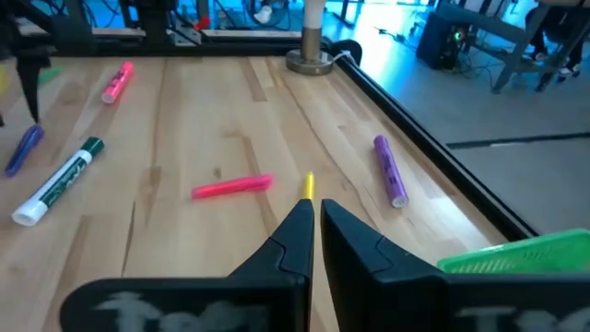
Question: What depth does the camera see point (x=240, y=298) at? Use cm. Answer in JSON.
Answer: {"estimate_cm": 3.5}

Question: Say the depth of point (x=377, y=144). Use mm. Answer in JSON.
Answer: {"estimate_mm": 398}

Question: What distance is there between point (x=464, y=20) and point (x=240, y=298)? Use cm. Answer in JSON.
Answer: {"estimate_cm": 372.3}

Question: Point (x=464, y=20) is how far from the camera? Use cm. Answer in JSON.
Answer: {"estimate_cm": 299.3}

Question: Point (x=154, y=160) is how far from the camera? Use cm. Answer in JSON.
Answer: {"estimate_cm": 34.6}

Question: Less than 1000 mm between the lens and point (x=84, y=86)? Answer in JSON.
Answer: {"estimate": true}

